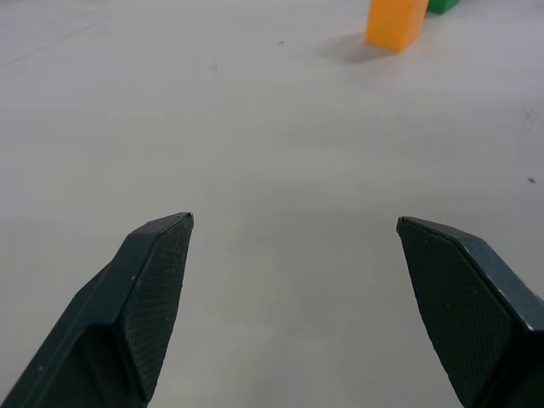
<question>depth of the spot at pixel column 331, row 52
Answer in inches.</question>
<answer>about 10.4 inches</answer>
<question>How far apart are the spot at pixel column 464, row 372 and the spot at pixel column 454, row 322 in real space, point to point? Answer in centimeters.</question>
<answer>about 1.0 centimeters</answer>
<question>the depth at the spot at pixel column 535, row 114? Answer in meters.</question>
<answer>about 0.189 meters</answer>
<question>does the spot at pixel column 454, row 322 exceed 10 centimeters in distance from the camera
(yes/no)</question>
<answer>no</answer>
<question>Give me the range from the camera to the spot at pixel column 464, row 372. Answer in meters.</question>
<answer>about 0.068 meters</answer>
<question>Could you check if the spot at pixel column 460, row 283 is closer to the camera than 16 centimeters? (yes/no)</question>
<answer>yes</answer>
